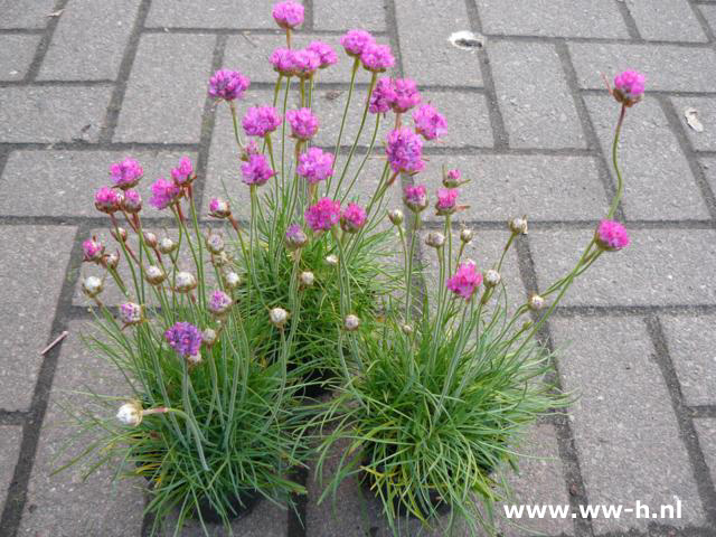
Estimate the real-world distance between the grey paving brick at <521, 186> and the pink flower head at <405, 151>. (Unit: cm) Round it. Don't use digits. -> forty-four centimetres
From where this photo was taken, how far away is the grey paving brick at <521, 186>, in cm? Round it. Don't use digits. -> one hundred twenty centimetres
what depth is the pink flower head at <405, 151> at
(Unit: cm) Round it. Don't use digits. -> seventy-nine centimetres
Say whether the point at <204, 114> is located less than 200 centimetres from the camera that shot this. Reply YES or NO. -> YES
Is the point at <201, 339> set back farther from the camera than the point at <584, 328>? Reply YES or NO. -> NO
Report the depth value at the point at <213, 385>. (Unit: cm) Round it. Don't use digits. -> eighty-six centimetres
